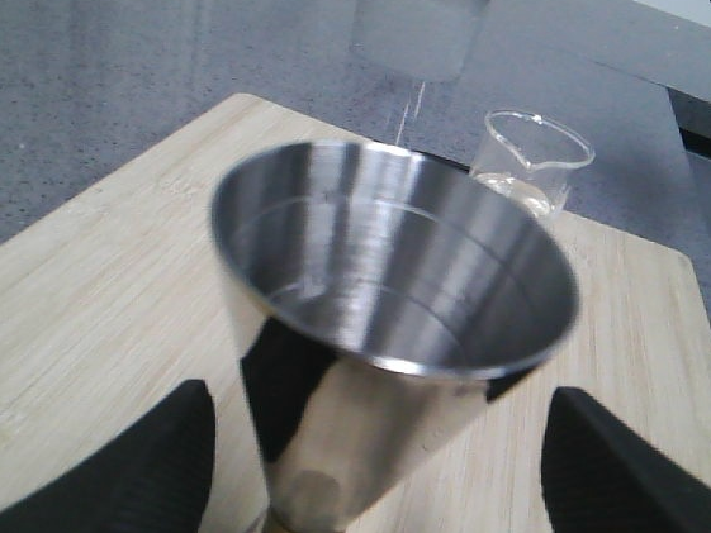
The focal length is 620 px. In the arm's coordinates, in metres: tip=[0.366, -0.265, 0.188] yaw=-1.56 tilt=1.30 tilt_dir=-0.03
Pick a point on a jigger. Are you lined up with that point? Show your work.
Jigger: pixel (397, 294)
Where the gripper would land if it went straight down: (382, 426)
Offset right in the image: about -0.004 m
Offset up in the image: about 0.004 m
Image right, in the arm's axes = (cos(yaw), sin(yaw)) = (cos(-1.56), sin(-1.56)) = (0.011, -1.000)
Image up, in the arm's axes = (-sin(yaw), cos(yaw)) = (1.000, 0.011)
Move = offset right * image right + offset up * image up = -0.004 * (0.011, -1.000) + 0.004 * (1.000, 0.011) = (0.004, 0.004) m
Goal = tip + move = (0.366, -0.265) + (0.004, 0.004) = (0.370, -0.261) m
Length of the move = sqrt(0.004^2 + 0.004^2) = 0.006 m
Lined up (within 0.02 m)? 0.006 < 0.02, so yes
